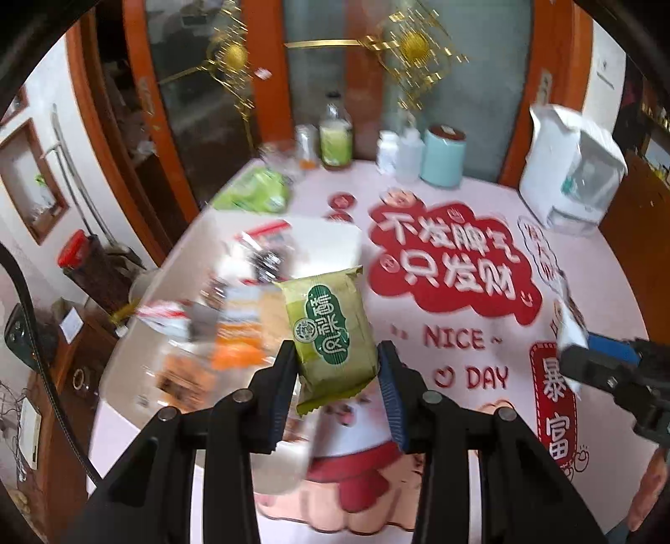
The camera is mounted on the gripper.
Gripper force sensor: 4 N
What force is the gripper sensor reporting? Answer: The gripper sensor is reporting 4 N.
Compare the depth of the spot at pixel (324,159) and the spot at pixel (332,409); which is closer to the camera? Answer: The spot at pixel (332,409)
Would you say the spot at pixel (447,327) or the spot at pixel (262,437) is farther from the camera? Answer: The spot at pixel (447,327)
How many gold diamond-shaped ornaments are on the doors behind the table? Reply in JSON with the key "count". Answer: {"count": 2}
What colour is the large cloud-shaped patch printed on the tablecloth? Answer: The cloud-shaped patch is red.
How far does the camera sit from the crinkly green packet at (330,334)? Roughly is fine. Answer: 12 cm
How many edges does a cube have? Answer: A cube has 12 edges.
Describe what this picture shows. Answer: A black robot gripper holds a small packet above a table with a printed cover, with a white tray of wrapped snacks, some bottles and a pair of glass-panelled doors beyond.
